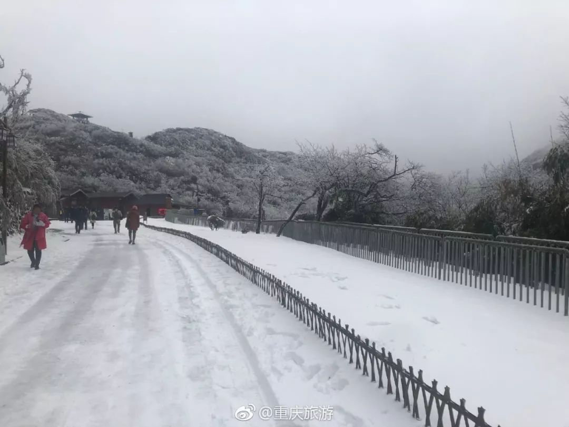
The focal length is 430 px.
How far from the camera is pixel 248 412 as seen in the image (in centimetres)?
418

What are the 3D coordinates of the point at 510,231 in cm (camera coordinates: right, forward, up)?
(711, 1343, -55)

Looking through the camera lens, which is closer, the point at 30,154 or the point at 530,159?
the point at 30,154

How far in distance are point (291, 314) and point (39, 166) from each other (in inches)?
787

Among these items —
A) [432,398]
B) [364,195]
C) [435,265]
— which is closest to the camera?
[432,398]

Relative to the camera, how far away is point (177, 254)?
16.3 metres

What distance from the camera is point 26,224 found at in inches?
446

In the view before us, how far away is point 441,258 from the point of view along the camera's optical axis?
1070cm

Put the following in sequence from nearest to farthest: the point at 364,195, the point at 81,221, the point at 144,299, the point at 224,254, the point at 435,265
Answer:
the point at 144,299 → the point at 435,265 → the point at 224,254 → the point at 364,195 → the point at 81,221

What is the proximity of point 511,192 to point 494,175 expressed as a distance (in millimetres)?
15061

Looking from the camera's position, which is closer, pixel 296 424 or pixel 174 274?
pixel 296 424

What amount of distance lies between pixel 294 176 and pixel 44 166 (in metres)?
15.2

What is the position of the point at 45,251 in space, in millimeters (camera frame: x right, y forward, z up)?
(-8954, 16016, -1432)

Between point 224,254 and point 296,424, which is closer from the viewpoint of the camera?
point 296,424

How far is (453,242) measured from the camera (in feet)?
33.5

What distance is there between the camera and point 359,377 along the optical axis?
15.9 ft

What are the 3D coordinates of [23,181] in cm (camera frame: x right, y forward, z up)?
(-1223, 2002, 149)

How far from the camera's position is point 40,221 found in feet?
37.4

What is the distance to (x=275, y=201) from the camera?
6194 centimetres

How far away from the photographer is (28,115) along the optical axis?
77.0 ft

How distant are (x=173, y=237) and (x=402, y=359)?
71.0 ft

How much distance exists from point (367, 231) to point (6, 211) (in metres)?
12.2

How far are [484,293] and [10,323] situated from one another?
884 centimetres
